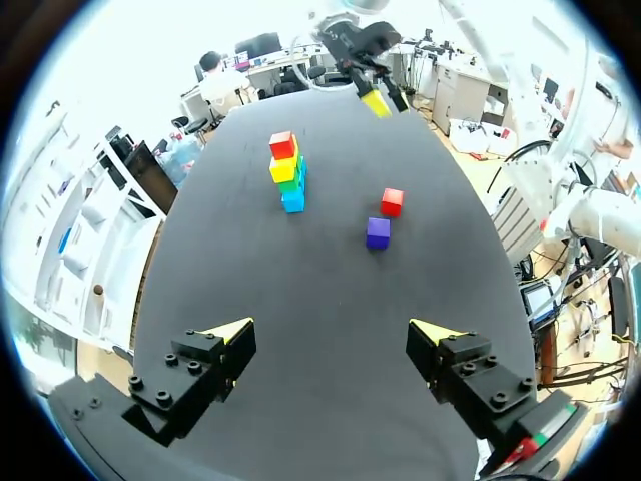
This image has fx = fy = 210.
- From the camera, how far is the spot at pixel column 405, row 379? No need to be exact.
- 20 cm.
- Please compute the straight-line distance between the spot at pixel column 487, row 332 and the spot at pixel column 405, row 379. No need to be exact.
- 13 cm.
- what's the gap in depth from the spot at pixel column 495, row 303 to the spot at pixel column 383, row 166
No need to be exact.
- 16 cm.
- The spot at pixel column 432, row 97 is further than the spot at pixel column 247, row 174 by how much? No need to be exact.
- 168 cm.
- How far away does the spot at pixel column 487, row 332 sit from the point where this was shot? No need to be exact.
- 21 cm.
